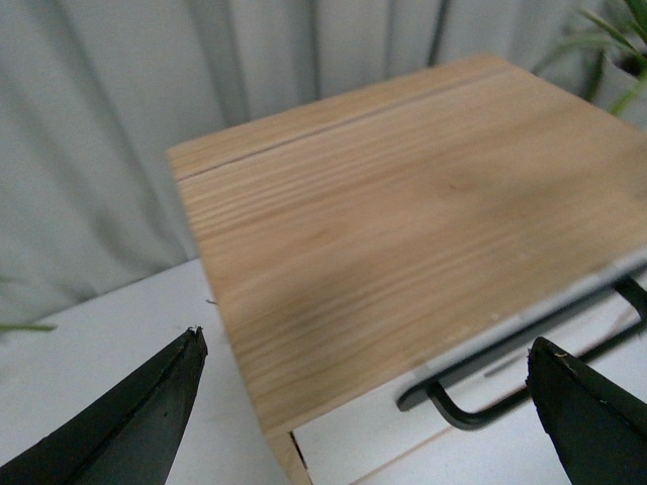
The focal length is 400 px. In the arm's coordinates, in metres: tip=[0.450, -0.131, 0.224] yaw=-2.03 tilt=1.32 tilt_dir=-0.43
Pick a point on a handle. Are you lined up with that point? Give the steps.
Handle: pixel (468, 421)
Where the gripper would land, going straight down: (362, 462)
Error right in the picture: about 0.061 m
Error up in the picture: about 0.036 m
Picture right, in the arm's axes = (cos(yaw), sin(yaw)) = (cos(-2.03), sin(-2.03)) = (-0.443, -0.896)
Picture up, in the arm's axes = (-sin(yaw), cos(yaw)) = (0.896, -0.443)
Move = error right * picture right + error up * picture up = 0.061 * (-0.443, -0.896) + 0.036 * (0.896, -0.443) = (0.005, -0.071) m
New position = tip + move = (0.450, -0.131) + (0.005, -0.071) = (0.455, -0.202) m
Length of the move = sqrt(0.005^2 + (-0.071)^2) = 0.071 m
Lined up (within 0.02 m)? 0.071 >= 0.02, so no
